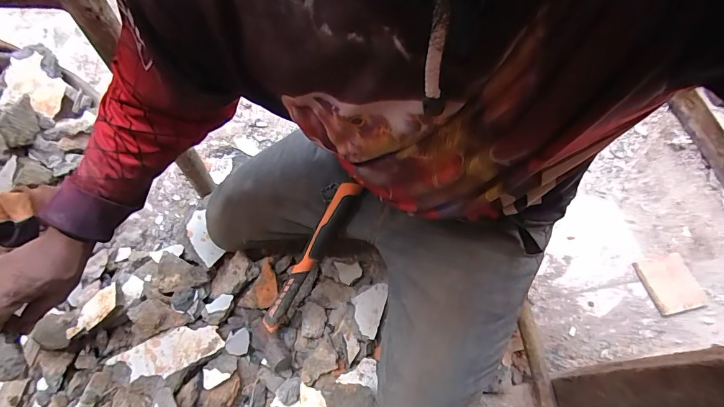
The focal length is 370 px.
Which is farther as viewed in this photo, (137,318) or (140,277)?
(140,277)

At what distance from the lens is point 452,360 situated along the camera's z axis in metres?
0.487

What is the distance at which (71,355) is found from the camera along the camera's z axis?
0.597 metres

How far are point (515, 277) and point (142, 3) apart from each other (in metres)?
0.485

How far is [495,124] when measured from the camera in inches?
9.77

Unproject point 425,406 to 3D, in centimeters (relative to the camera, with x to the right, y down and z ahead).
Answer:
(8.5, 27.2, 50.0)

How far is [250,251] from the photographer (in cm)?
75.1

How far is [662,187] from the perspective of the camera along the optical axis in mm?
893

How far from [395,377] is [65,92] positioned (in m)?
0.913

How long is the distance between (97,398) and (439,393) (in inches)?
20.70

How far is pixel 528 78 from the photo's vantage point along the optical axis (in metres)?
0.209

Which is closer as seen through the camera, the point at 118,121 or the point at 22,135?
the point at 118,121

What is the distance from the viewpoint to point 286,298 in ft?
2.016

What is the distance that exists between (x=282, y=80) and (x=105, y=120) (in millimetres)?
280

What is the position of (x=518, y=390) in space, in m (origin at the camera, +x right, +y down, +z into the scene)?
(0.258, 0.308, 0.613)

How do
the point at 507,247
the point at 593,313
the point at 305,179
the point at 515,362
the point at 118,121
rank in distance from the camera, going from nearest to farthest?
the point at 118,121 → the point at 507,247 → the point at 305,179 → the point at 515,362 → the point at 593,313

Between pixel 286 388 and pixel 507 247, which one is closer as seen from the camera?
pixel 507 247

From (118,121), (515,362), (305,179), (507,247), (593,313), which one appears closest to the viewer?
(118,121)

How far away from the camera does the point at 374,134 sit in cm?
28.3

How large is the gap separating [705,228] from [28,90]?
1.515 meters

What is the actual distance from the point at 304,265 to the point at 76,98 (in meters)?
0.693

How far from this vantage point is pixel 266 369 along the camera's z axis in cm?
63.4

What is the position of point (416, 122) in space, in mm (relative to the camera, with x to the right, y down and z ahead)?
(37, -55, 252)
